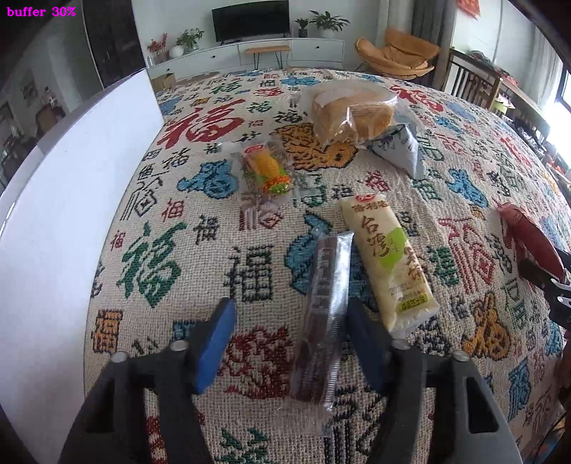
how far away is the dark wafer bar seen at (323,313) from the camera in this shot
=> About 4.2 inches.
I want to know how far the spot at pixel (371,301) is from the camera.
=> About 4.8 inches.
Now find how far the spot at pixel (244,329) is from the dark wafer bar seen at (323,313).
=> About 1.8 inches.
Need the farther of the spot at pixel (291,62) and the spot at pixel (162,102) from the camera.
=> The spot at pixel (291,62).
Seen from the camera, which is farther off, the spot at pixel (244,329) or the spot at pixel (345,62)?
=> The spot at pixel (345,62).
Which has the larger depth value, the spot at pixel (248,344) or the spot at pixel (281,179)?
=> The spot at pixel (281,179).
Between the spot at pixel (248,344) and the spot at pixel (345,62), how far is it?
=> About 112.2 inches.
